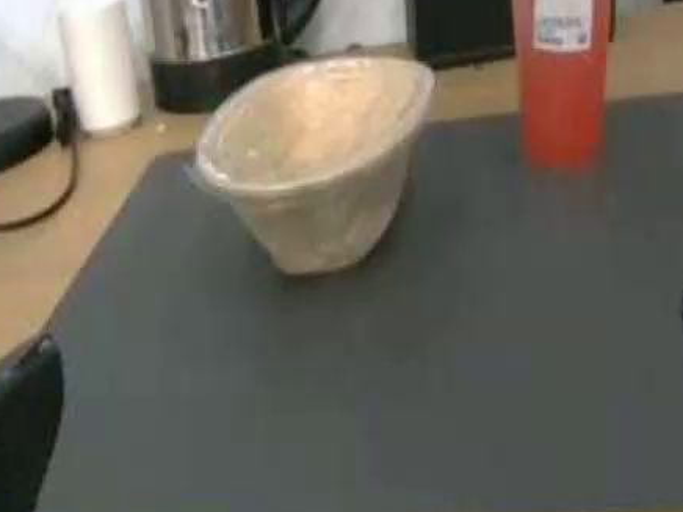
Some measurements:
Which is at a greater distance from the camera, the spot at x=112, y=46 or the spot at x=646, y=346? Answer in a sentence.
In this photo, of the spot at x=112, y=46 and the spot at x=646, y=346, the more distant one is the spot at x=112, y=46.
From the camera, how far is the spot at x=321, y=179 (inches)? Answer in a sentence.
In this image, the depth of the spot at x=321, y=179 is roughly 16.0 in.
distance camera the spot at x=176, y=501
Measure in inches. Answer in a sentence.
From the viewpoint of this photo, the spot at x=176, y=501 is 13.3 in away.
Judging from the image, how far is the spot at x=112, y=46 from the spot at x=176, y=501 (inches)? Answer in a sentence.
Between the spot at x=112, y=46 and the spot at x=176, y=501, the distance is 19.6 in.
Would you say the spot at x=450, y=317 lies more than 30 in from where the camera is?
no
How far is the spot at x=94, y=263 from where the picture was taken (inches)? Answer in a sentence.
The spot at x=94, y=263 lies at roughly 21.3 in from the camera.
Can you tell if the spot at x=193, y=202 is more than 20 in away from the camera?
yes
